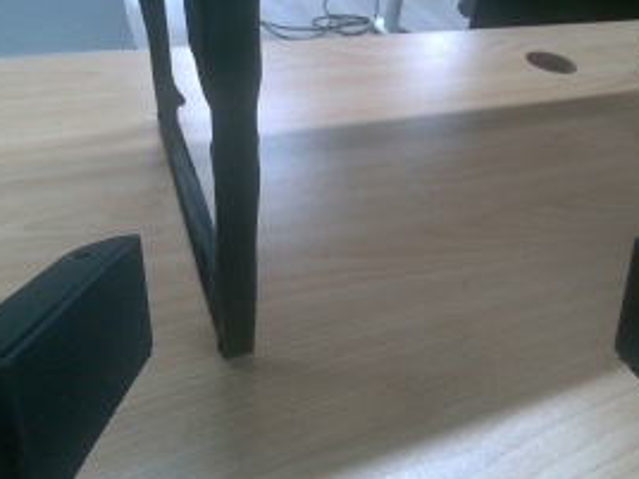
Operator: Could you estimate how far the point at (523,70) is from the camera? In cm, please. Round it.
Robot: That's 41 cm.
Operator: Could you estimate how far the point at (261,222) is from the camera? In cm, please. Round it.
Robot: That's 24 cm.
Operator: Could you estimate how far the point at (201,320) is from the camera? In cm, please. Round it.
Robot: That's 20 cm.
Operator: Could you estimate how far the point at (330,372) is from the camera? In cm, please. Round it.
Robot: That's 19 cm.
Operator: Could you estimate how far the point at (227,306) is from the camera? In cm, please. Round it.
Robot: That's 16 cm.
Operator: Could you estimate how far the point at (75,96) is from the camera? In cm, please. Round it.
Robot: That's 32 cm.
